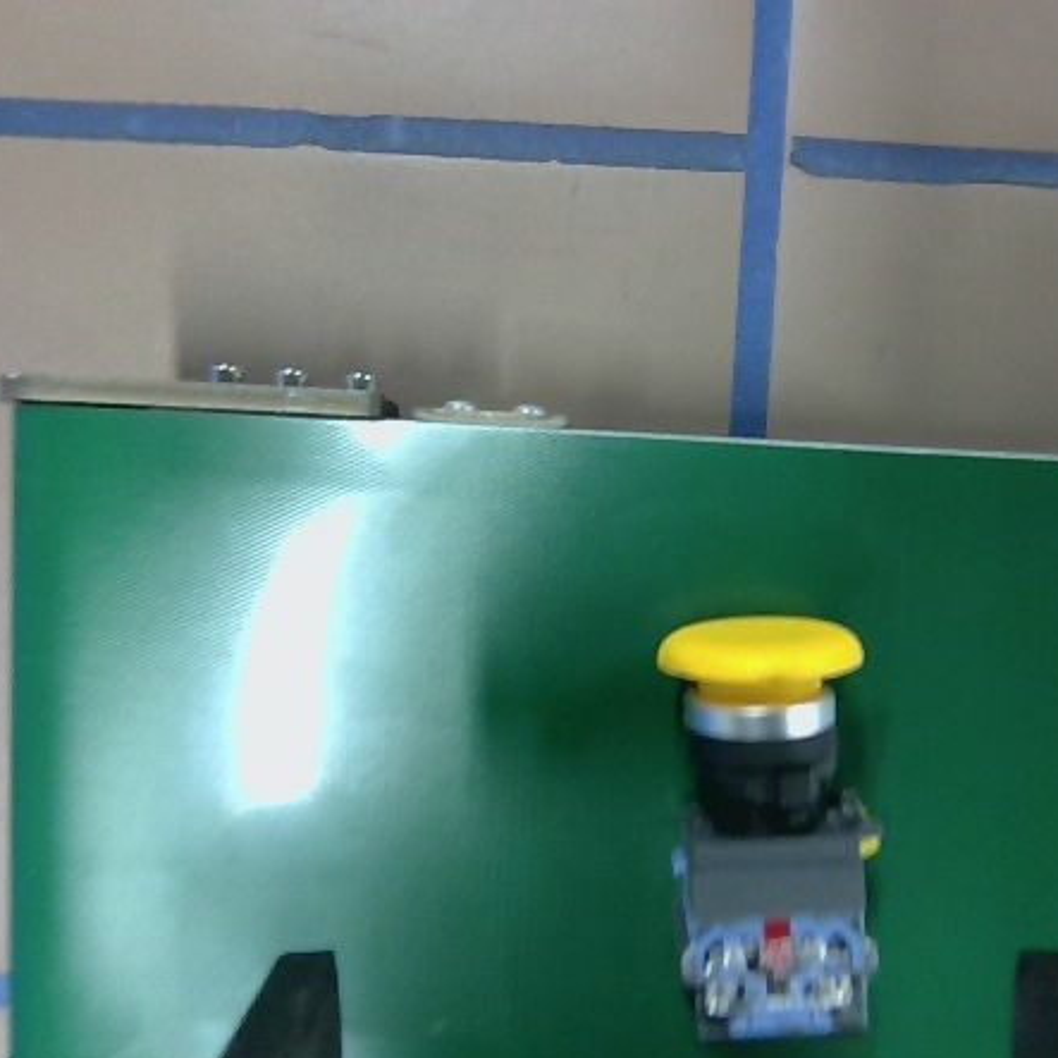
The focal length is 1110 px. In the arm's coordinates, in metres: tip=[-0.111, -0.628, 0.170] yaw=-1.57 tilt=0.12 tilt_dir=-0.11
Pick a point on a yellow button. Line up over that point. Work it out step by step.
Yellow button: at (741, 657)
Where the gripper would land: (658, 850)
Gap right in the image ≈ 0.017 m
Gap up in the image ≈ 0.042 m
Image right, in the arm's axes = (cos(yaw), sin(yaw)) = (cos(-1.57), sin(-1.57)) = (0.001, -1.000)
Image up, in the arm's axes = (-sin(yaw), cos(yaw)) = (1.000, 0.001)
Move = gap right * image right + gap up * image up = 0.017 * (0.001, -1.000) + 0.042 * (1.000, 0.001) = (0.042, -0.017) m
New position = tip + move = (-0.111, -0.628) + (0.042, -0.017) = (-0.069, -0.645) m
Distance to move = sqrt(0.042^2 + (-0.017)^2) = 0.045 m
Lined up before moving (within 0.02 m)? 0.045 >= 0.02, so no
